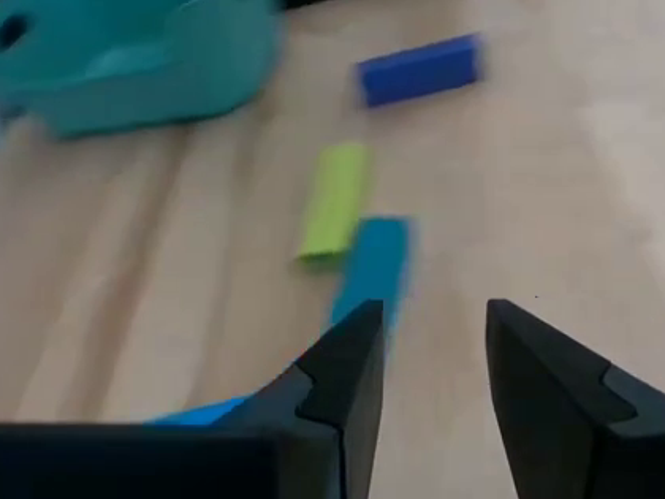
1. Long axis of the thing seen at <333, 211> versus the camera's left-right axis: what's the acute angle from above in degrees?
81°
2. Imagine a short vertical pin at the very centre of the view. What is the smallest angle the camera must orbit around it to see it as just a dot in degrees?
44°
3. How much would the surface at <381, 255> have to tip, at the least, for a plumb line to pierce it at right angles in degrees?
4°
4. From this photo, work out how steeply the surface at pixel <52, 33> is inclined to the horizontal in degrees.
88°
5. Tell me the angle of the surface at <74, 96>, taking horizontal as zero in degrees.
85°
